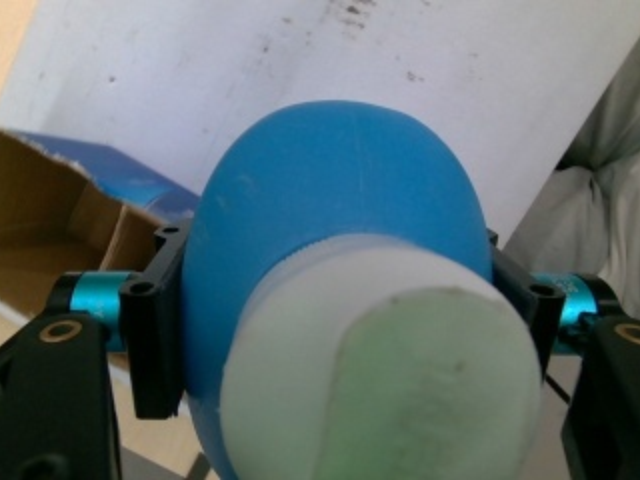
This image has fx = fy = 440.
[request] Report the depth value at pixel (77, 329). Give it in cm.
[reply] 7.1cm.
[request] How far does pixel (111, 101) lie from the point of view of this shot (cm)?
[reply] 40.1cm.
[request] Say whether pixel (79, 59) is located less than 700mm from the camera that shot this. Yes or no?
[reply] Yes.
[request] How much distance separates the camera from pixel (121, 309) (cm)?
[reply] 7.9cm.
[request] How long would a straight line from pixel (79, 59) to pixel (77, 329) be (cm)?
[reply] 41.7cm.
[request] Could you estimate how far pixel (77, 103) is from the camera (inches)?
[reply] 15.7in.
